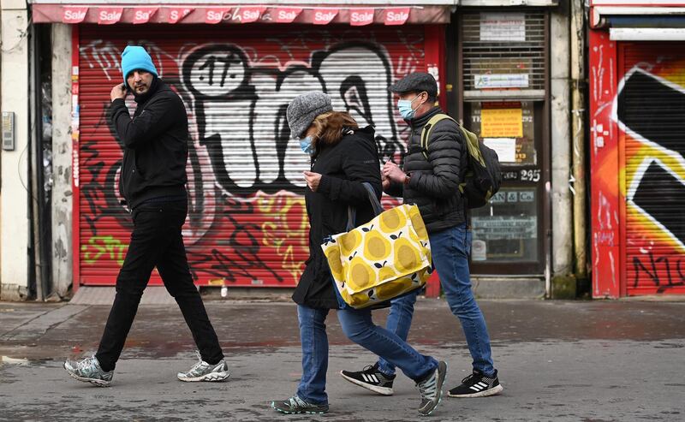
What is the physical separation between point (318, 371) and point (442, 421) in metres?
0.70

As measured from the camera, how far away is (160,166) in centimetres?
645

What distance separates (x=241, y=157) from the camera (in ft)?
36.2

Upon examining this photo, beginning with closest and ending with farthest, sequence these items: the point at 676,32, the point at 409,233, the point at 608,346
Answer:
the point at 409,233, the point at 608,346, the point at 676,32

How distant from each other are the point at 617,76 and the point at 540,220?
1.64 m

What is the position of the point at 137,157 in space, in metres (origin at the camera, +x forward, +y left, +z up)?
(6.47, 1.23, 0.32)

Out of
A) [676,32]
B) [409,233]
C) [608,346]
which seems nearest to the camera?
[409,233]

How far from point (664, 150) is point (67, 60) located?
6.12 meters

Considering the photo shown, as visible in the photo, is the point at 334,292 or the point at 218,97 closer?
the point at 334,292

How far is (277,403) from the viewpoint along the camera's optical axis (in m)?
5.72

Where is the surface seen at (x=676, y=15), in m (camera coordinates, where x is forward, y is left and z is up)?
(10.40, -3.21, 1.88)

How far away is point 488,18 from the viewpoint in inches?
433

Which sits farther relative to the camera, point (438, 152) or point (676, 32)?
point (676, 32)

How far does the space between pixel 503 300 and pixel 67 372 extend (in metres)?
5.26

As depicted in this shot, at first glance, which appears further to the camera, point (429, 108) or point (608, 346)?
point (608, 346)

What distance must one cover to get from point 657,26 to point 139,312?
561cm

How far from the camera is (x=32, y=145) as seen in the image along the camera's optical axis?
10.9 m

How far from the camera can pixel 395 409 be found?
5914 millimetres

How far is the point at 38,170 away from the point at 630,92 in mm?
6019

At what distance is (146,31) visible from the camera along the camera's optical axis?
10953 millimetres

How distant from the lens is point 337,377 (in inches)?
270

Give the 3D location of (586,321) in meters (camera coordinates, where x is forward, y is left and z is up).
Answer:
(9.36, -2.12, -0.96)

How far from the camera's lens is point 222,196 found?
36.2ft
